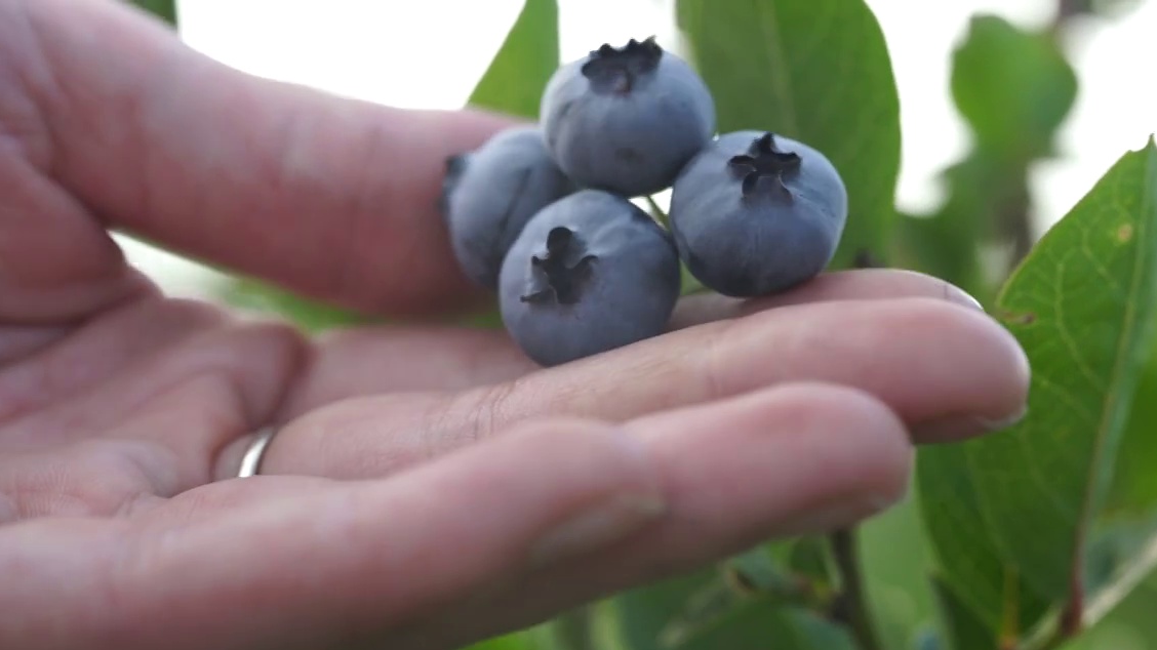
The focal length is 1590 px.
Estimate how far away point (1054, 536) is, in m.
0.161
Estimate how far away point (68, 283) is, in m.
0.209
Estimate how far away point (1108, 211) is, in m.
0.143
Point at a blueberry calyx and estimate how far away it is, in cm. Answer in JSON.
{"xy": [622, 65], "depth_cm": 15.4}
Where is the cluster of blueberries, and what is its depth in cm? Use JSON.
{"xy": [590, 215], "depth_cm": 15.3}
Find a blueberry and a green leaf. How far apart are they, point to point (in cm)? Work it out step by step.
Blueberry: at (588, 279), depth ≈ 15.1 cm
Green leaf: at (1072, 376), depth ≈ 15.1 cm
Offset across the image ≈ 4.7 cm
Depth offset = 15.1 − 15.1 = 0.0 cm
Distance = √(offset across the image² + depth offset²) = √(4.7² + 0.0²) = 4.7 cm
